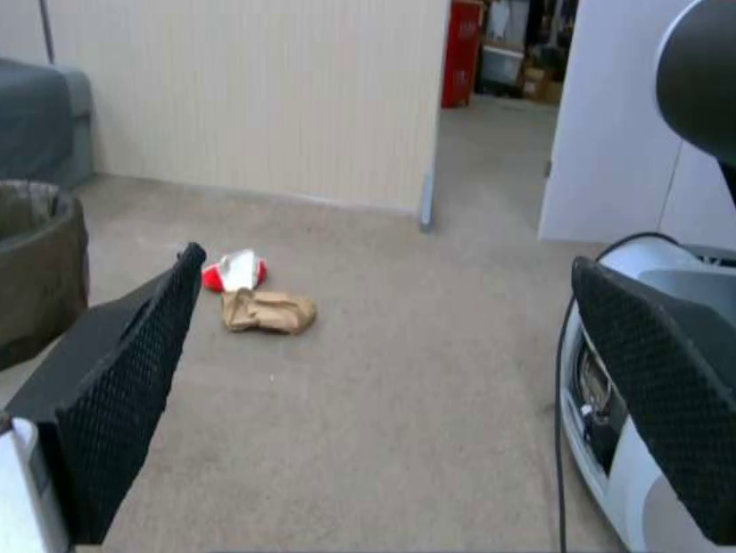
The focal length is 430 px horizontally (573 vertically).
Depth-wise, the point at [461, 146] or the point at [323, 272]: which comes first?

the point at [323, 272]

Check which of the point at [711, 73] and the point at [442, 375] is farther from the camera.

the point at [442, 375]

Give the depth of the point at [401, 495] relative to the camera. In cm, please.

approximately 64.1 cm

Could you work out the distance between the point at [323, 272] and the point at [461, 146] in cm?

approximately 152.8 cm

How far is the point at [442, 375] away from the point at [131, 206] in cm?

approximately 110.3 cm

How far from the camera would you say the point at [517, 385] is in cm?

approximately 86.3 cm

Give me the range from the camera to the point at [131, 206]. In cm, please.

approximately 140.0 cm

